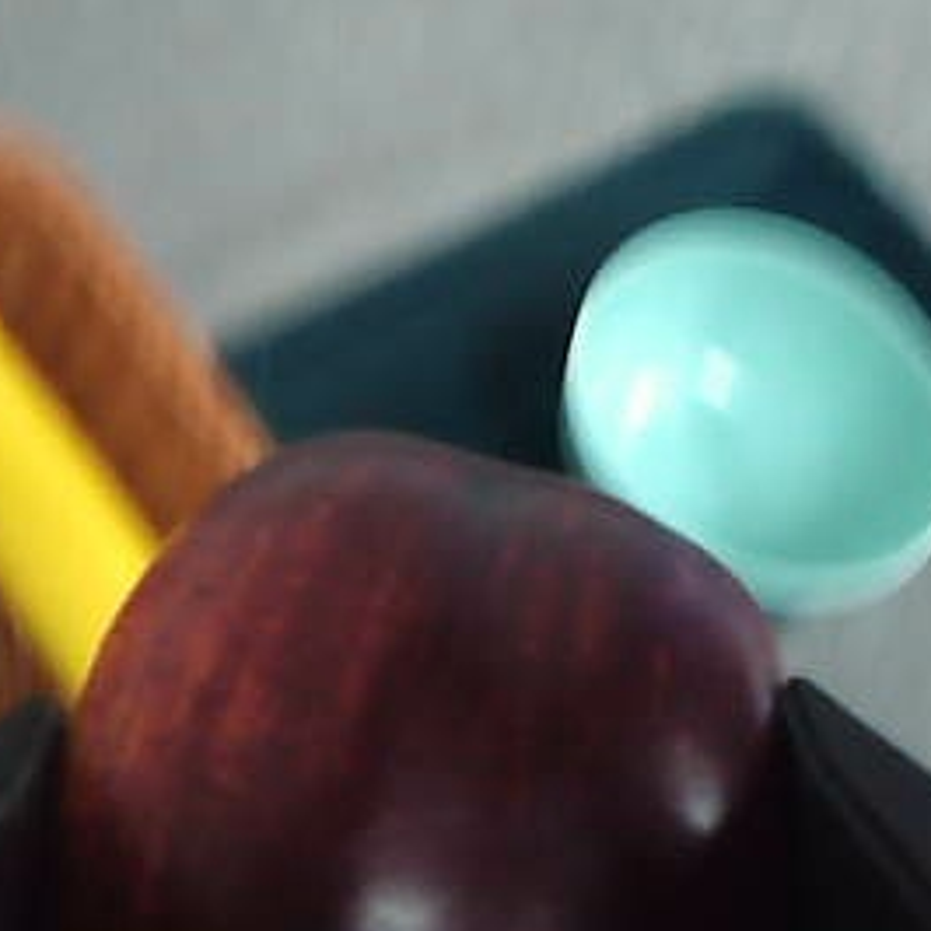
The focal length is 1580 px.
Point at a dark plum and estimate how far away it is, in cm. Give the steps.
Location: (414, 827)
Opposite edges: (64, 813), (761, 813)
Apparent span = 761 − 64 = 697 px
Real span ≈ 4.5 cm
Depth = focal length × real span ÷ apparent span = 1580 × 4.5 ÷ 697 = 10.2 cm
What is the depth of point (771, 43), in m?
0.601
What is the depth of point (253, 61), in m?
0.538
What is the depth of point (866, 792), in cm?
10.1
